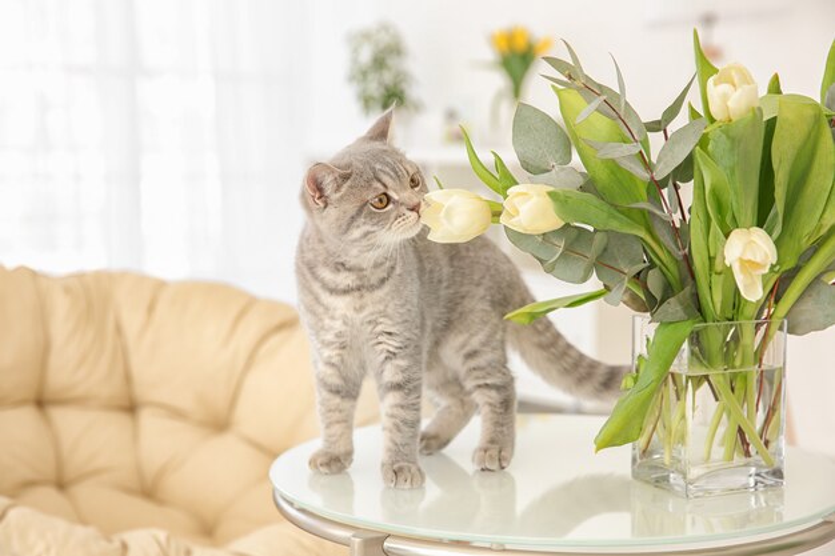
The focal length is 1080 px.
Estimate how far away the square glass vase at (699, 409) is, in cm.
119.1
